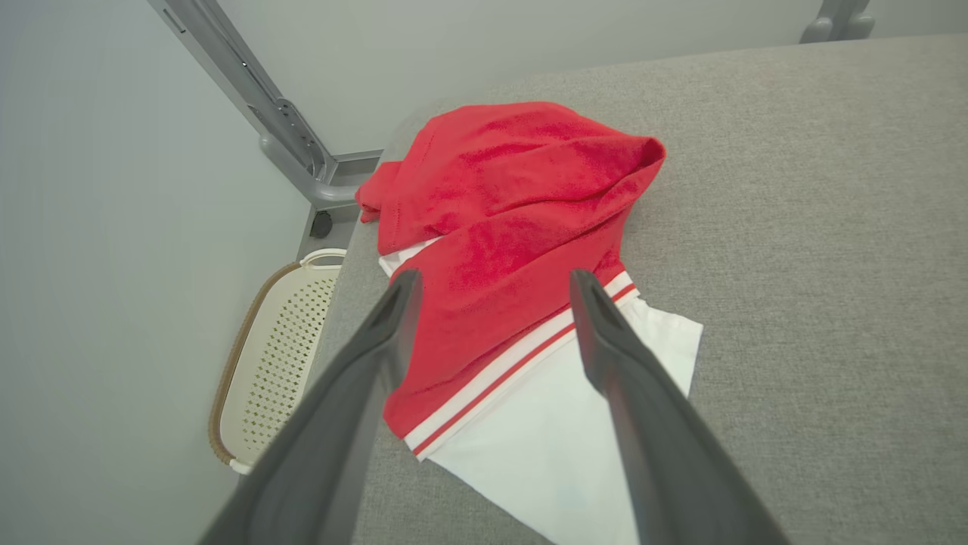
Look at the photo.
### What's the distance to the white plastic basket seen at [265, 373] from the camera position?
0.554m

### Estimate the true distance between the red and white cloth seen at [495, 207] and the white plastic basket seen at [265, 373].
0.498m

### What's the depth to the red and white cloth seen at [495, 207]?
0.253m

